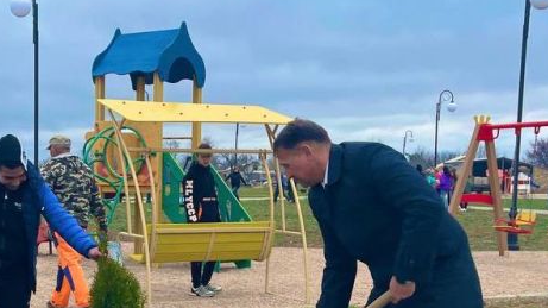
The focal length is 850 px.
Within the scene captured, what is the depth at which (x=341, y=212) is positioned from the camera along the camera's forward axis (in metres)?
3.72

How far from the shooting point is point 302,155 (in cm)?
368

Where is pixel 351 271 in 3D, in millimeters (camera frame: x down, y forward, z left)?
(552, 4021, -358)

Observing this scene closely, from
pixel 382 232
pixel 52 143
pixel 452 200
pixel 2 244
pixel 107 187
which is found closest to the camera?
pixel 382 232

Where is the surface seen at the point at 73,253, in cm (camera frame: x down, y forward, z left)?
(97, 809, 195)

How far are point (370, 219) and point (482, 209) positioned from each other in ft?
92.5

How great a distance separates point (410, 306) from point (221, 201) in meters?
8.02

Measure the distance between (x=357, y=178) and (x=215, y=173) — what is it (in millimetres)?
7266

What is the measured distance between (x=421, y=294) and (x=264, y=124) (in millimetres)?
5789

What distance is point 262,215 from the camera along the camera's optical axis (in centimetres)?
2383

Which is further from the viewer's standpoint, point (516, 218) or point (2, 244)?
point (516, 218)

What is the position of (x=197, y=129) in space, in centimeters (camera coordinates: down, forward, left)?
(-37, 1256, 112)

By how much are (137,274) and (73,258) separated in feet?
10.7

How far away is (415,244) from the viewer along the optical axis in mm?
3442

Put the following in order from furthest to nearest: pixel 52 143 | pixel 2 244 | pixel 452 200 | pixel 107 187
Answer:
pixel 452 200, pixel 107 187, pixel 52 143, pixel 2 244

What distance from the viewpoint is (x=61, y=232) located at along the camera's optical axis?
4.64 metres

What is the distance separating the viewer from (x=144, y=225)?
8530 mm

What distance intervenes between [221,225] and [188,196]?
1.15 metres

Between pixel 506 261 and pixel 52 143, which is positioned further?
pixel 506 261

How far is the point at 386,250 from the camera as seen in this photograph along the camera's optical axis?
372 cm

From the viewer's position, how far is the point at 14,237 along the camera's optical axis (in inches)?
180

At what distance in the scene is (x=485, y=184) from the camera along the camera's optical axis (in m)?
37.8

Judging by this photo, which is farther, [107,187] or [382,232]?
[107,187]
